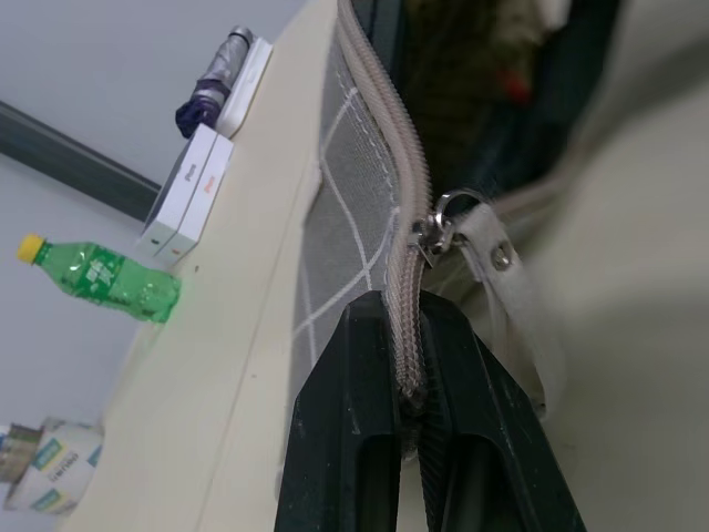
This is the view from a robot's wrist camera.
In the actual world, point x=545, y=245 is how far from point x=359, y=376? No need to be exact. 0.09 m.
What's the distance from my viewpoint to point x=20, y=147? No need to be exact. 0.76 m.
What distance is point x=553, y=233 from the camera at? No need to be exact. 0.13 m.
What's the z-distance of point x=482, y=388 from the camera? No need to be exact. 0.07 m.
Point x=28, y=494 to point x=415, y=152, how far? No need to be exact. 0.52 m.
